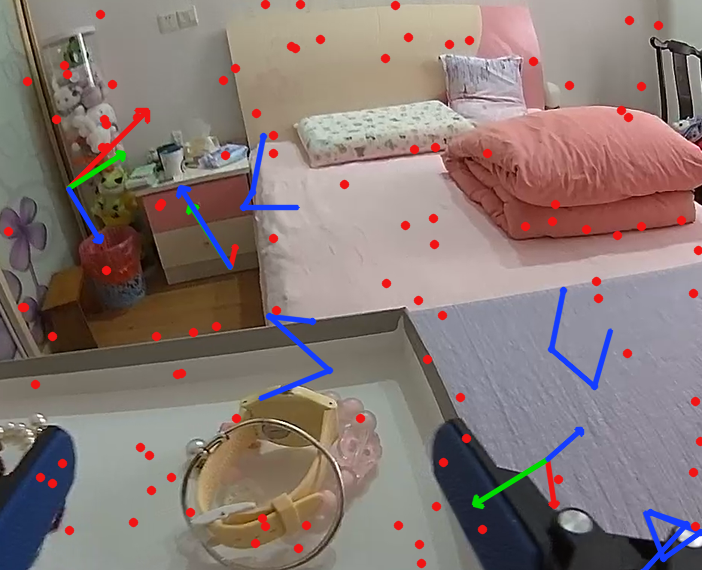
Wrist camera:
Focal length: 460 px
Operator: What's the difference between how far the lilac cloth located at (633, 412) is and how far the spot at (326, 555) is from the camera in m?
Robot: 0.05 m
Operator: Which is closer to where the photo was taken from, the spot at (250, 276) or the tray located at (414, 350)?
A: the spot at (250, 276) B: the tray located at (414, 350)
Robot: B
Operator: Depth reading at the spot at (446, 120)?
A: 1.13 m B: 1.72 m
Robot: B
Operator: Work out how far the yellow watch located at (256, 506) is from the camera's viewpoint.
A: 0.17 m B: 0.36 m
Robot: A
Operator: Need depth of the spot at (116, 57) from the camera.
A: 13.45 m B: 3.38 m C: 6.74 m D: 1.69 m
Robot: D
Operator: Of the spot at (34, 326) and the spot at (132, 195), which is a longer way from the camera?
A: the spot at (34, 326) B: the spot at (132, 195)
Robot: B
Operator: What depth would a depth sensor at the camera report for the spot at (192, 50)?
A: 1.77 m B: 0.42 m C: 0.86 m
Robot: A
